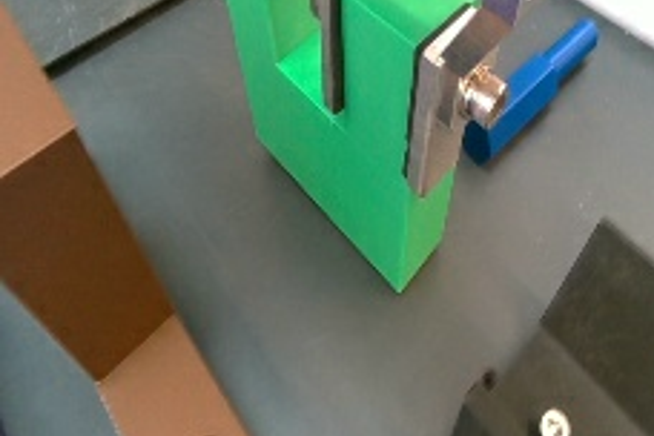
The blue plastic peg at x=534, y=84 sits 22.9 centimeters from the camera.
